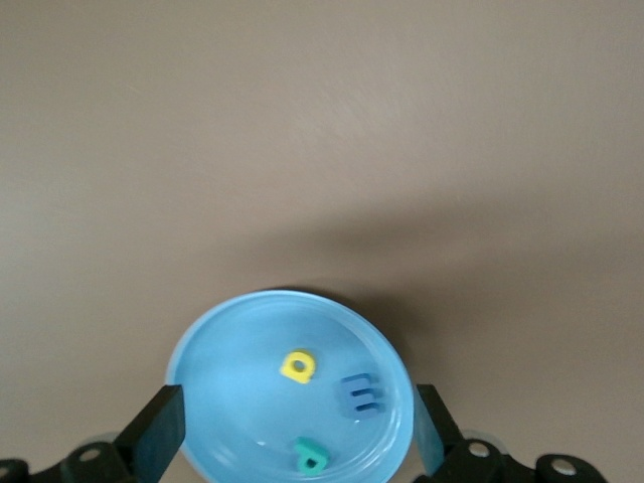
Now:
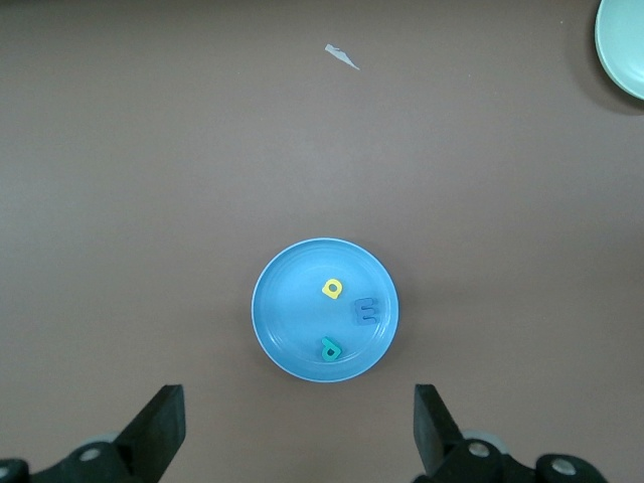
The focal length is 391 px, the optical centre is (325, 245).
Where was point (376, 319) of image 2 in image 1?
[380, 407]
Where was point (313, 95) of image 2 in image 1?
[209, 24]
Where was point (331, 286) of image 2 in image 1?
[295, 363]
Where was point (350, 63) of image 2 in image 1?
out of view
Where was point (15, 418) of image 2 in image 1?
out of view
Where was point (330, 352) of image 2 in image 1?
[310, 463]
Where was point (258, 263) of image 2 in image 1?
[172, 334]
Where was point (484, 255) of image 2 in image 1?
[564, 281]
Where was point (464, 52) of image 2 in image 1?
out of view
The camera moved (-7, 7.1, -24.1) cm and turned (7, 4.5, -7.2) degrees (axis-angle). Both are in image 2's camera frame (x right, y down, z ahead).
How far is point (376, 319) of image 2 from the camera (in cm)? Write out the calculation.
In image 1: (380, 407)
Lens distortion: small
Without the rotation = (380, 407) rotated by (-7, -4.5, 7.2) degrees = (327, 469)
Shift in y = 469 − 319 = 150 px
Pixels from centre = 469 − 245 = 224 px
Depth = (focal length × move down − pixels from centre × move ahead) ÷ shift = (391 × 7.1 − 224 × (-24.1)) ÷ 150 = (2776.1 − (-5398.4)) ÷ 150 = 8174.5 ÷ 150 = 54.5 cm
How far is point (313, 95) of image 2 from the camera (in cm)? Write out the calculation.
In image 1: (209, 24)
Lens distortion: small
Without the rotation = (209, 24) rotated by (-7, -4.5, 7.2) degrees = (208, 65)
Shift in x = 208 − 313 = -105 px
Pixels from centre = 208 − 325 = -117 px
Depth = (focal length × move right − pixels from centre × move ahead) ÷ shift = (391 × (-7) − (-117) × (-24.1)) ÷ (-105) = (-2737 − 2819.7) ÷ (-105) = -5556.7 ÷ (-105) = 52.9 cm
